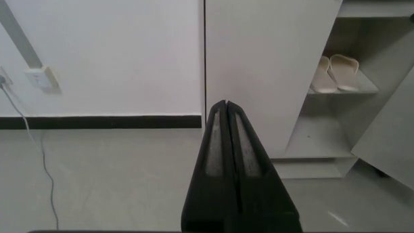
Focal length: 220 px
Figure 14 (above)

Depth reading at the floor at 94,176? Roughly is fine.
35 inches

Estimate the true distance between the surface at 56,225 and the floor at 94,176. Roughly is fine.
8 inches

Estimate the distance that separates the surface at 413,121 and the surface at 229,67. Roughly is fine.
21 inches

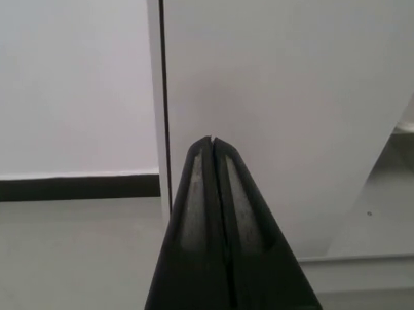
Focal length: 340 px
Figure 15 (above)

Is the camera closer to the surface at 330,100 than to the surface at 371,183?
yes

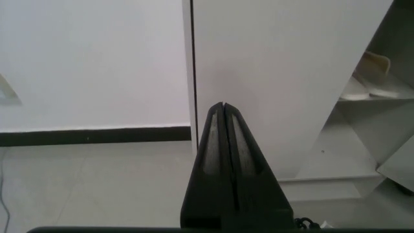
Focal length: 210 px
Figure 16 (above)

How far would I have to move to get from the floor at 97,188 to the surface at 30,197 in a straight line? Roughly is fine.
8 inches

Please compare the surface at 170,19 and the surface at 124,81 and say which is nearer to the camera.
the surface at 170,19

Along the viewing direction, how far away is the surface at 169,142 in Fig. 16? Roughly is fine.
33 inches

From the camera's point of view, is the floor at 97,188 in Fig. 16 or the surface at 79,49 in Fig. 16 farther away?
the floor at 97,188 in Fig. 16

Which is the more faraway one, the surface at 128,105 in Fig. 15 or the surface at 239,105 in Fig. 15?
the surface at 128,105 in Fig. 15

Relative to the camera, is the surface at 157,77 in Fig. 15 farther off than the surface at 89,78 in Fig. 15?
no

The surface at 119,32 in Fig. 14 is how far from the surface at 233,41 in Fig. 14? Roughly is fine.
18 inches

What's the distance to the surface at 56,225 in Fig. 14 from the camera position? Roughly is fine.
29 inches

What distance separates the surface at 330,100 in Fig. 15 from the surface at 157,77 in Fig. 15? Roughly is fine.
7 inches

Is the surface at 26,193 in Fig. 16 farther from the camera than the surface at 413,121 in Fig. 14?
yes

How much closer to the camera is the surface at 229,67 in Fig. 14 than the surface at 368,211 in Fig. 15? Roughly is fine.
6 inches

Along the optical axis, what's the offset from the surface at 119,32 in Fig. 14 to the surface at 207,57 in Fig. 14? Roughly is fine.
-10 inches

